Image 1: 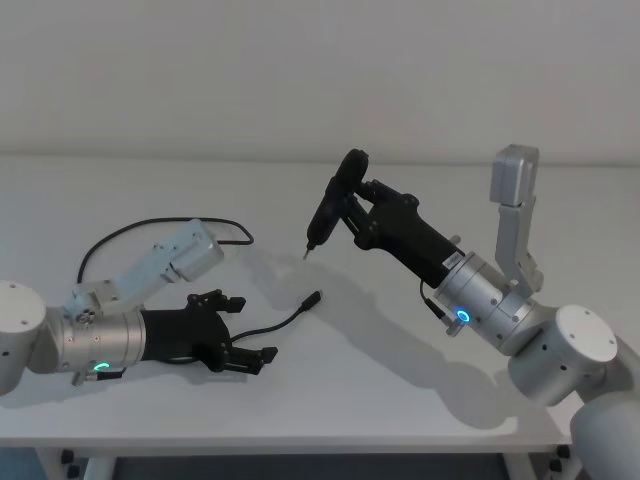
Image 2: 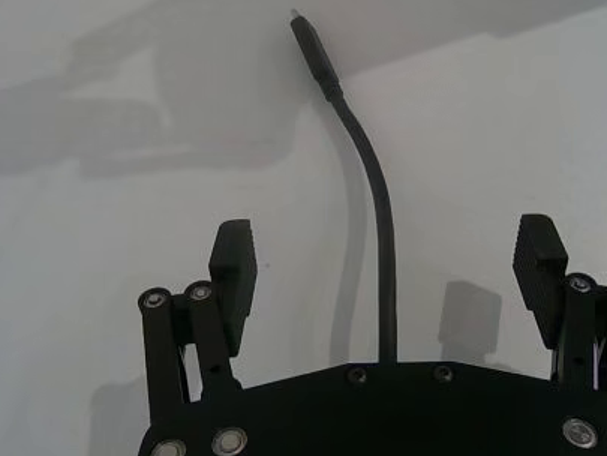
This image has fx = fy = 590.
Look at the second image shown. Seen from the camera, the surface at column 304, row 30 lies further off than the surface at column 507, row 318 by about 2.3 inches.
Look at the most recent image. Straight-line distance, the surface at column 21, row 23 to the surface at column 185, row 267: 5.7 inches.
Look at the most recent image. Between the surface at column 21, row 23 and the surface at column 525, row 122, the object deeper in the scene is the surface at column 21, row 23.
